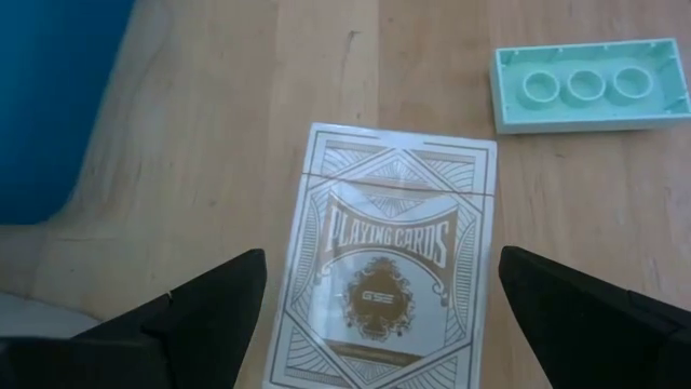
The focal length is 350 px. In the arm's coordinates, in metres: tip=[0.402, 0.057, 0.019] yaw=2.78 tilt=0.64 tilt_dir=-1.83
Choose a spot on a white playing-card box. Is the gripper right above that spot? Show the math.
White playing-card box: at (384, 254)
Spot straight below the gripper: (380, 266)
Error right in the image ≈ 0.003 m
Error up in the image ≈ 0.004 m
Image right, in the arm's axes = (cos(yaw), sin(yaw)) = (cos(2.78), sin(2.78)) = (-0.935, 0.354)
Image up, in the arm's axes = (-sin(yaw), cos(yaw)) = (-0.354, -0.935)
Move = error right × image right + error up × image up = 0.003 × (-0.935, 0.354) + 0.004 × (-0.354, -0.935) = (-0.004, -0.003) m
New position = tip + move = (0.402, 0.057) + (-0.004, -0.003) = (0.398, 0.054) m
Distance to move = √((-0.004)² + (-0.003)²) = 0.005 m
Lined up (within 0.02 m)? 0.005 < 0.02, so yes
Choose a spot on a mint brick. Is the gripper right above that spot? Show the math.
Mint brick: at (588, 88)
Spot straight below the gripper: (380, 266)
Error right in the image ≈ 0.080 m
Error up in the image ≈ 0.062 m
Image right, in the arm's axes = (cos(yaw), sin(yaw)) = (cos(2.78), sin(2.78)) = (-0.935, 0.354)
Image up, in the arm's axes = (-sin(yaw), cos(yaw)) = (-0.354, -0.935)
Move = error right × image right + error up × image up = 0.080 × (-0.935, 0.354) + 0.062 × (-0.354, -0.935) = (-0.097, -0.030) m
New position = tip + move = (0.402, 0.057) + (-0.097, -0.030) = (0.305, 0.027) m
Distance to move = √((-0.097)² + (-0.030)²) = 0.102 m
Lined up (within 0.02 m)? 0.102 ≥ 0.02, so no
